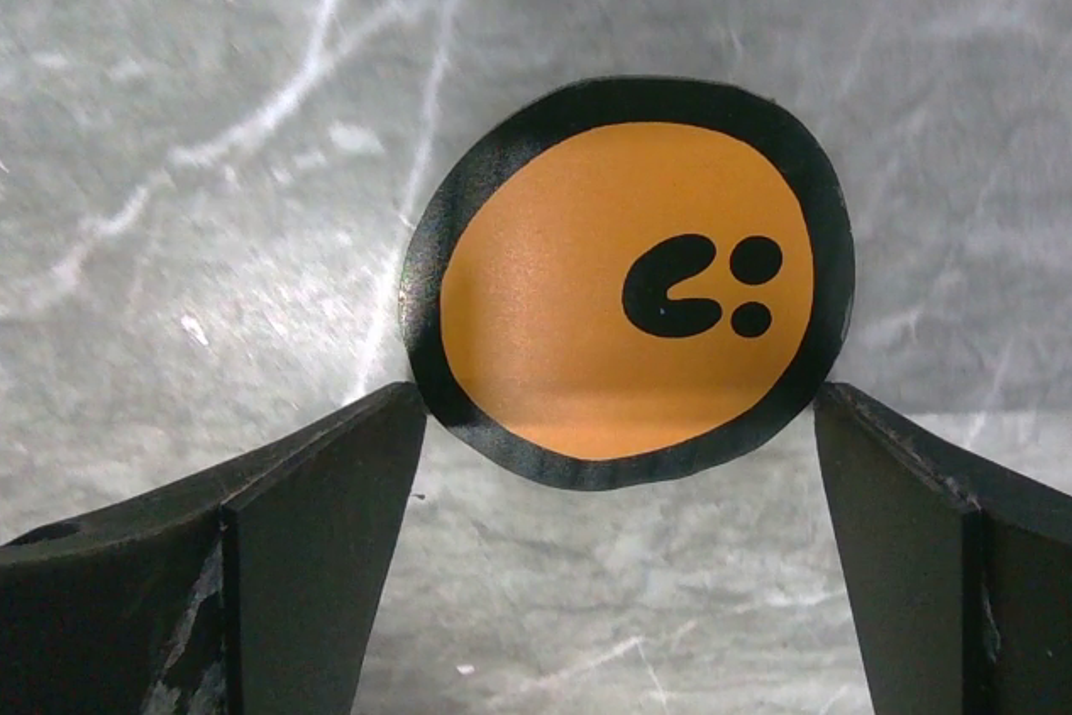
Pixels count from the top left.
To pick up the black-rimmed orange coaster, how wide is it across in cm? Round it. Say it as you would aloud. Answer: nine centimetres
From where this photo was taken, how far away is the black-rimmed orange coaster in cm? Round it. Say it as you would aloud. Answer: fourteen centimetres
